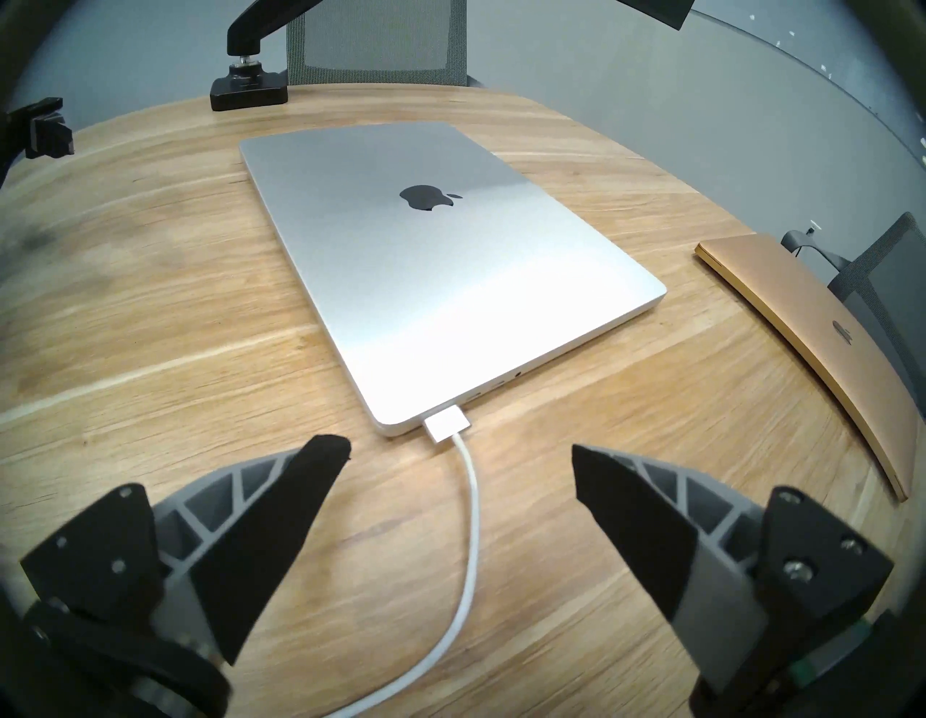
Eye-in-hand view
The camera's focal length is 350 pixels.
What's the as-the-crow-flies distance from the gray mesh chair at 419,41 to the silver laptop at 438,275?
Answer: It comes to 0.97 m.
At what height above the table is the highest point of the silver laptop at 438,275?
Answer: It reaches 0.02 m.
